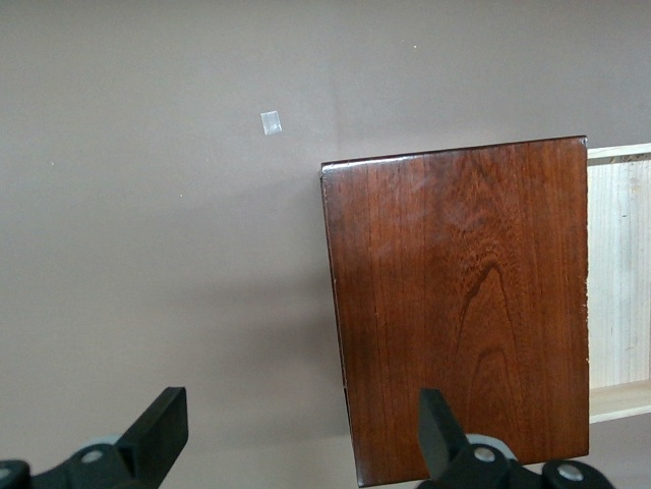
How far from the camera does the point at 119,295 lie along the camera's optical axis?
22.89 inches

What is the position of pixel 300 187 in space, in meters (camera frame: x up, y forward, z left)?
(0.088, 0.571, 0.041)

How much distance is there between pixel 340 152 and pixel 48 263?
0.454 m

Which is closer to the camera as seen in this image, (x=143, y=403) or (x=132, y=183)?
(x=132, y=183)

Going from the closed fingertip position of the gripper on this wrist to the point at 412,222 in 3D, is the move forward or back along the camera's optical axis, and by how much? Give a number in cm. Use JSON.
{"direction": "forward", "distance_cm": 21.3}

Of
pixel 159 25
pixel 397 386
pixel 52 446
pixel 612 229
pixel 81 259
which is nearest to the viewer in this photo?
pixel 397 386

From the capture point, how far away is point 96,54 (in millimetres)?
531

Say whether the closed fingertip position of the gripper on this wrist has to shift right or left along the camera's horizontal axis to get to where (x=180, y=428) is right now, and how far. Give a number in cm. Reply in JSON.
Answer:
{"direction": "left", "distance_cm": 4.5}

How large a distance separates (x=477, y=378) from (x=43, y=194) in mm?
617

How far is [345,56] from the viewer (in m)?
0.547

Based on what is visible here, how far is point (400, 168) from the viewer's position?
369mm

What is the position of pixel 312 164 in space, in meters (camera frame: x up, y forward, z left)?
(0.121, 0.567, 0.023)

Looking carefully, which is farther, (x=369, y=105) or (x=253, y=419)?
(x=253, y=419)

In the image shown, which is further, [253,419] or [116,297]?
[253,419]

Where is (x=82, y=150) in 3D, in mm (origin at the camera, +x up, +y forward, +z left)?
(138, 549, 345)

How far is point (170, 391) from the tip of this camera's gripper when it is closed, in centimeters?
5.3

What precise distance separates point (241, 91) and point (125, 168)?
19.7 cm

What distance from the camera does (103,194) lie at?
559 mm

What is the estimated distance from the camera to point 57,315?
1.907 ft

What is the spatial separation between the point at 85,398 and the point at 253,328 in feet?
0.924

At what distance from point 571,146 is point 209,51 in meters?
0.462

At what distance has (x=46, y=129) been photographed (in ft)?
1.779

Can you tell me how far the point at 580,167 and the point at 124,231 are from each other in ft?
1.884

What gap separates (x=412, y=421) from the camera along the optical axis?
16.10 inches

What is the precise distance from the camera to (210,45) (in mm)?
536

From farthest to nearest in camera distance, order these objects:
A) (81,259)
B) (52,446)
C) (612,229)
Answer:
(52,446), (81,259), (612,229)

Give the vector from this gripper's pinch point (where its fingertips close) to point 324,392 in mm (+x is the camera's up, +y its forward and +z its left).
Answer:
(-163, 455, -4)
